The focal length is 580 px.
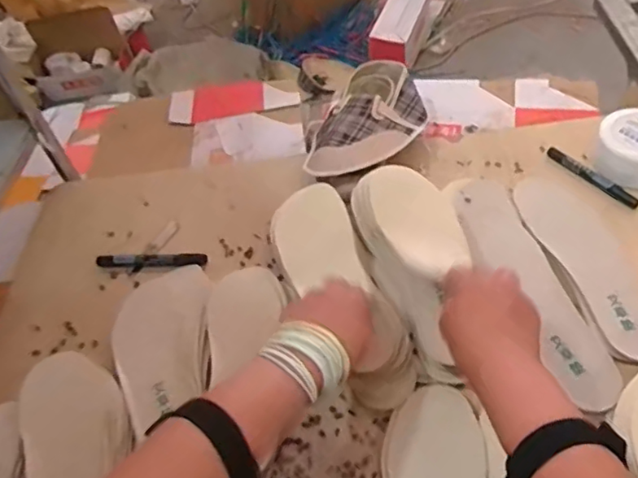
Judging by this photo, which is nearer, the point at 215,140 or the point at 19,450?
the point at 19,450

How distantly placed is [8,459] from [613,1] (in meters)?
1.241

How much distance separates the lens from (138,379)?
24.74 inches

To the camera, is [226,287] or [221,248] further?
[221,248]

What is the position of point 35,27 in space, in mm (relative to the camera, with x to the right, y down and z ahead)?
(-1132, -851, 2427)

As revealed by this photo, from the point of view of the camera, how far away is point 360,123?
2.536 feet

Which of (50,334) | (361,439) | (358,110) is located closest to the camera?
(361,439)

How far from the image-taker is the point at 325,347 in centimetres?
45.9

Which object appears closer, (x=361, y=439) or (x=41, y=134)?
(x=361, y=439)

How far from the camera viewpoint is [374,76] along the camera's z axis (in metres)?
0.856

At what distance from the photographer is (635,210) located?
691 mm

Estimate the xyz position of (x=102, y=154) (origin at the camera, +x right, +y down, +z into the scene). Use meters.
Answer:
(-0.373, -0.146, 1.038)

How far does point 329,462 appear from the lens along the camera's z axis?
1.811 ft

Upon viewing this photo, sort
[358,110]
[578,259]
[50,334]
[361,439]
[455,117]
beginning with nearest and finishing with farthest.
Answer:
1. [361,439]
2. [578,259]
3. [50,334]
4. [358,110]
5. [455,117]

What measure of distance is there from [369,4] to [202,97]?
1.545m

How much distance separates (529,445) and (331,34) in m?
2.145

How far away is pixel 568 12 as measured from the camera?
228.0 centimetres

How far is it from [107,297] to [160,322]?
0.354 feet

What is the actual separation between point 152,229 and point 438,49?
1.617 meters

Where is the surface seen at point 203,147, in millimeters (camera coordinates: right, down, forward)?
(-183, -146, 941)

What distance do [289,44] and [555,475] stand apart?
2.231 m

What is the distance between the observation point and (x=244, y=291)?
675 mm

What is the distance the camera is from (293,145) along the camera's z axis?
2.997 ft
